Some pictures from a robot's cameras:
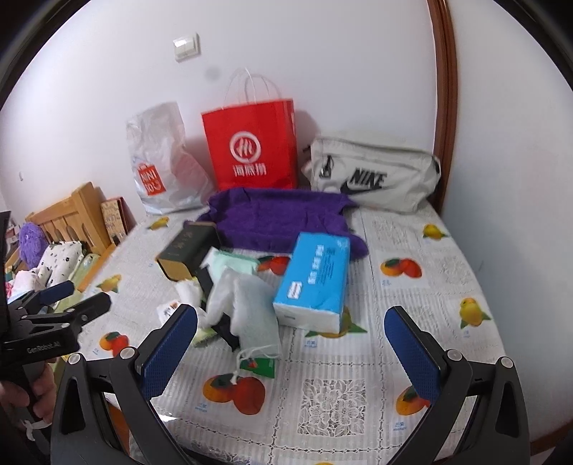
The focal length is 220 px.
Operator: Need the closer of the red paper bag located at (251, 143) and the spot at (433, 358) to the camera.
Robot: the spot at (433, 358)
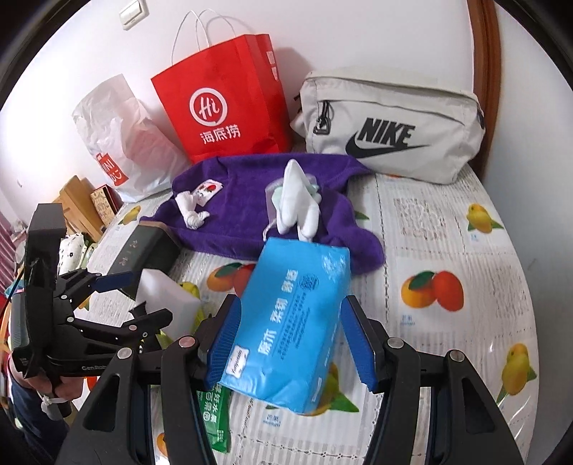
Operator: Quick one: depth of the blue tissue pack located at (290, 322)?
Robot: 170 millimetres
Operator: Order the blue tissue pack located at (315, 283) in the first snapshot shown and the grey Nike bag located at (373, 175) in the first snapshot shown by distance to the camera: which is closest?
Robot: the blue tissue pack
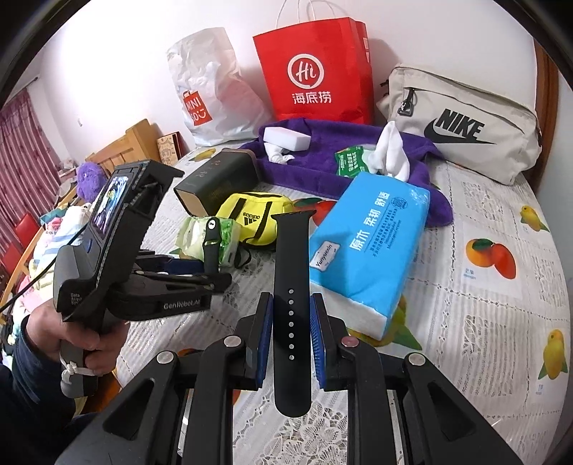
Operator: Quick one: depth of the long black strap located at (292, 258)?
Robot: 133 millimetres
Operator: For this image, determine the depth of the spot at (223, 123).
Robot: 472 millimetres
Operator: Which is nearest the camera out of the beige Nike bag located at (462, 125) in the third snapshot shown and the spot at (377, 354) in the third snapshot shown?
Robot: the spot at (377, 354) in the third snapshot shown
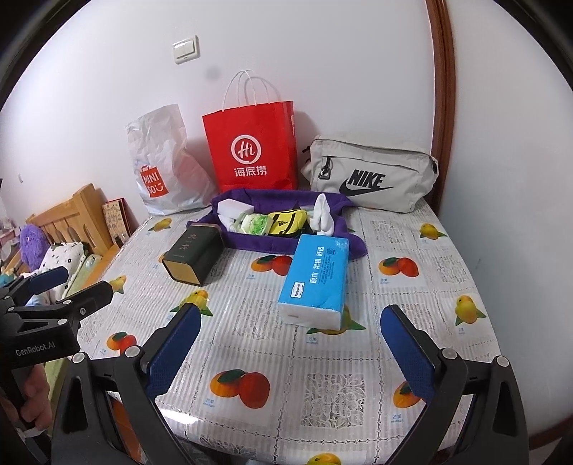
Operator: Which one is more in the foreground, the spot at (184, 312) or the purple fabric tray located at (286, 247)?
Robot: the spot at (184, 312)
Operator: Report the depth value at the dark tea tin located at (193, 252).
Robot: 380 millimetres
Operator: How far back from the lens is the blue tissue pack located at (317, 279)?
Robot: 314 millimetres
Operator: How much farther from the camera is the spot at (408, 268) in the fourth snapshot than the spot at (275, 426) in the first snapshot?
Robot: 196 millimetres
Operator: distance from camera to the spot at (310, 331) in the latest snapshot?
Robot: 311 millimetres
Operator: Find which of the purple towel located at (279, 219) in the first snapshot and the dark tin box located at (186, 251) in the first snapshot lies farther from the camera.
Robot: the purple towel
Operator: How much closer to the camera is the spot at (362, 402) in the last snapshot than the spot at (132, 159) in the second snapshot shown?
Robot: 149 millimetres
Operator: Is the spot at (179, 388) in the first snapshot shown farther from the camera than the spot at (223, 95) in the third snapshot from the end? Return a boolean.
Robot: false
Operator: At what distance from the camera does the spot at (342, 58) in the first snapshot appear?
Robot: 462 millimetres
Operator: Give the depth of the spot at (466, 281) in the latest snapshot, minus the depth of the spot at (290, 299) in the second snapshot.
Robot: 158 millimetres
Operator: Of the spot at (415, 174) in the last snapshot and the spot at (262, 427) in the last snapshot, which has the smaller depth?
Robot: the spot at (262, 427) in the last snapshot
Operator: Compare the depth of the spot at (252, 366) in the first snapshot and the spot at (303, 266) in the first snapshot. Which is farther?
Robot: the spot at (303, 266) in the first snapshot
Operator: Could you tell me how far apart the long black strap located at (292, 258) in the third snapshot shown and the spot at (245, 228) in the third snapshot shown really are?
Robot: 153 millimetres
